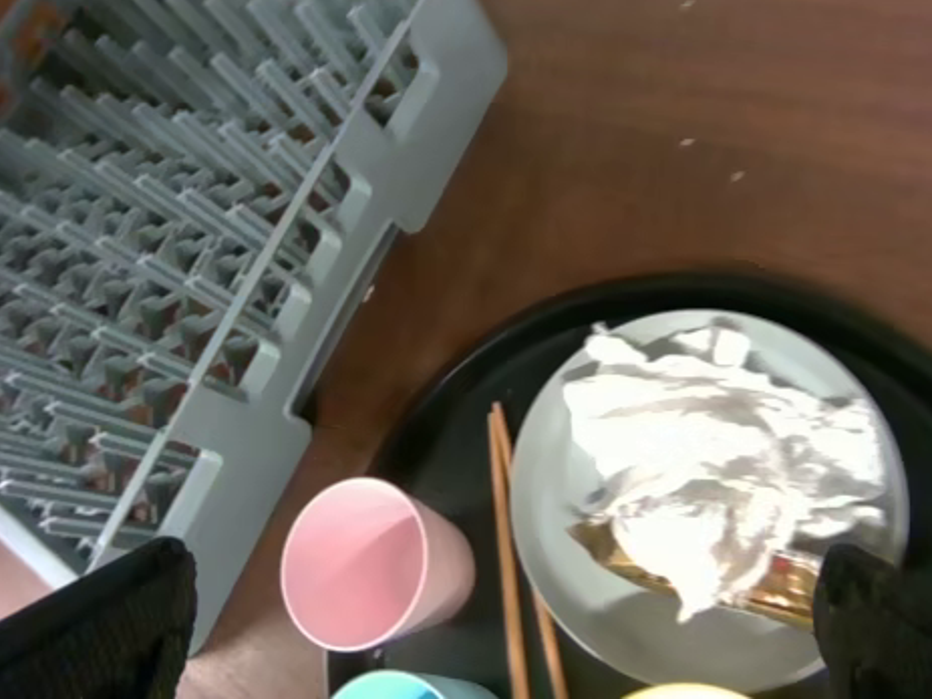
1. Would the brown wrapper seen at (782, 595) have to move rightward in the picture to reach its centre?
No.
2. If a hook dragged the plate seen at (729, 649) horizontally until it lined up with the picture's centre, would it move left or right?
Left.
